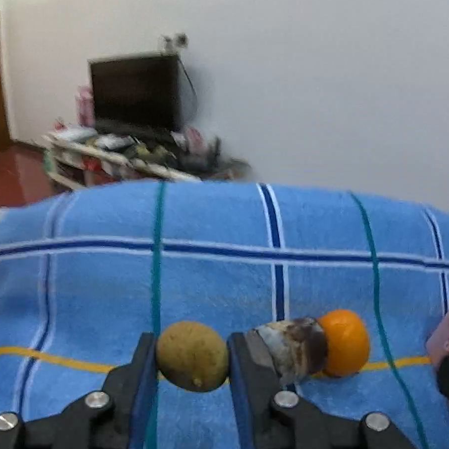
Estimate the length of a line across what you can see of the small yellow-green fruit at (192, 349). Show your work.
True size ≈ 2.7 cm
Edges: (190, 391), (194, 321)
Size in pixels = sqrt((194 - 190)^2 + (391 - 321)^2) = 70 px
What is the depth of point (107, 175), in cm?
172.1
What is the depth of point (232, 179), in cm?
143.7
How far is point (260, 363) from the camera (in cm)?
9.9
